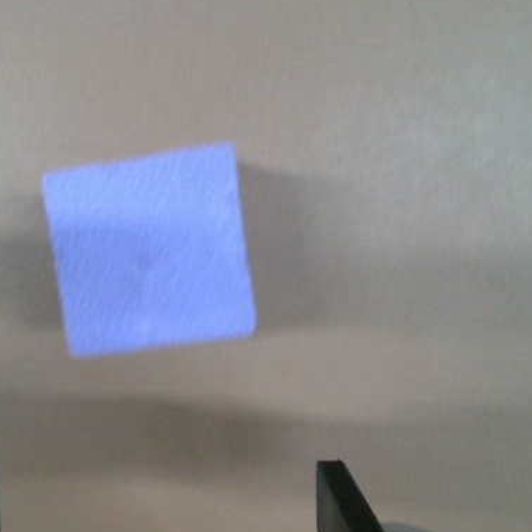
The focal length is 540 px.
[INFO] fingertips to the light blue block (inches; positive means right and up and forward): (-0.2, 2.8, 0.4)
